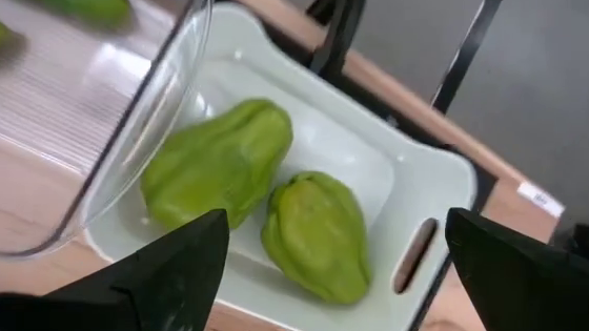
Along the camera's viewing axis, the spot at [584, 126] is 139.4cm out.
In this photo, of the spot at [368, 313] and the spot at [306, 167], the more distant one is the spot at [306, 167].
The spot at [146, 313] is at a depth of 6.4cm.
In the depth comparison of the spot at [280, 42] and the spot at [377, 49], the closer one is the spot at [280, 42].
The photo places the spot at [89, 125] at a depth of 22.7cm.
